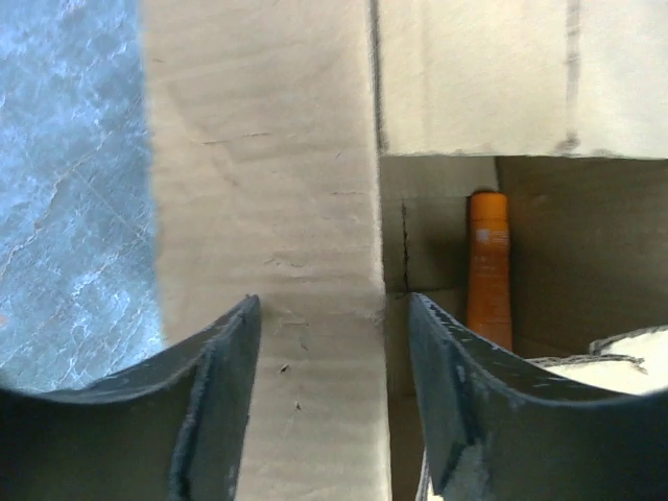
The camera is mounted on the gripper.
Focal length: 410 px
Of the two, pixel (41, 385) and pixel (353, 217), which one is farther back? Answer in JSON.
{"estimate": "pixel (41, 385)"}
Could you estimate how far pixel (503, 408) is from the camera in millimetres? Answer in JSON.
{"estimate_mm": 63}
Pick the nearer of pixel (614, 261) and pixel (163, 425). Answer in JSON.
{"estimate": "pixel (163, 425)"}
